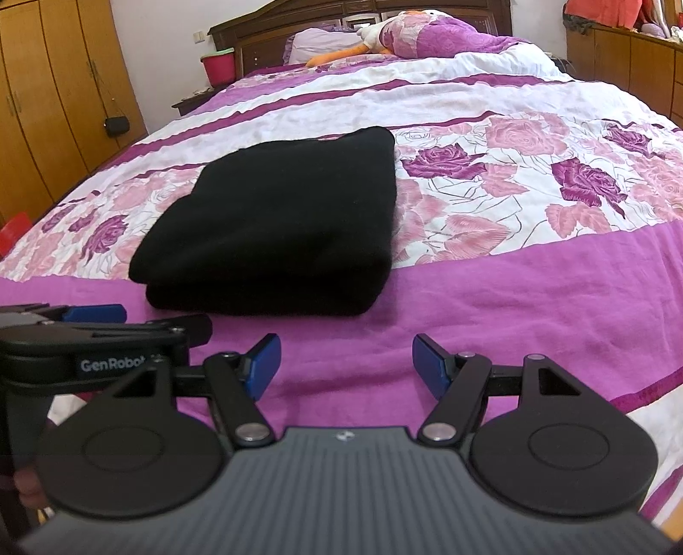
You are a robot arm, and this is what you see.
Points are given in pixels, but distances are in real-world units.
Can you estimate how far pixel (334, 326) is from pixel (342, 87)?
About 0.742 m

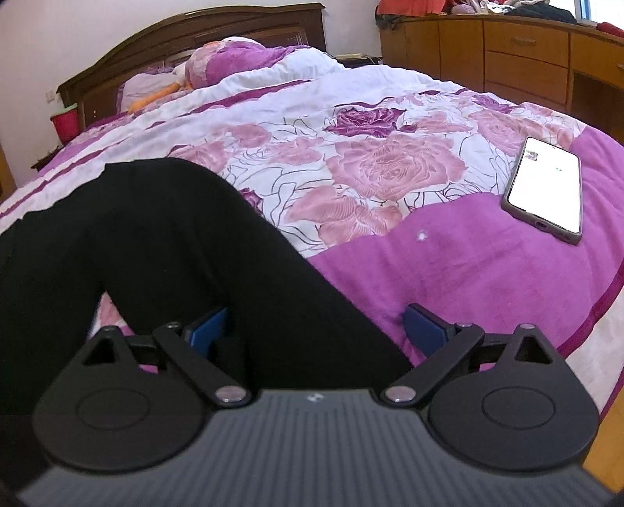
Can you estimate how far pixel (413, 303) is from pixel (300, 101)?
About 0.393 m

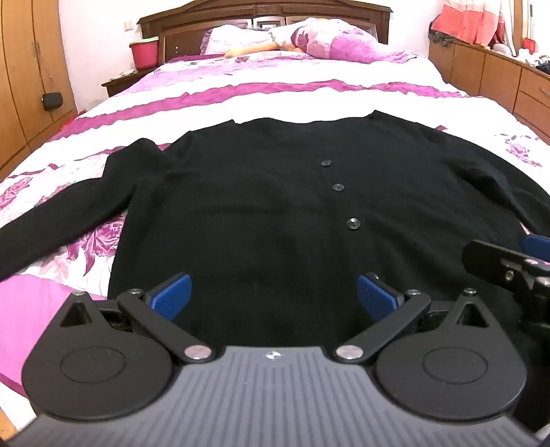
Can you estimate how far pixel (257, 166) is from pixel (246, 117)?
About 0.179 m

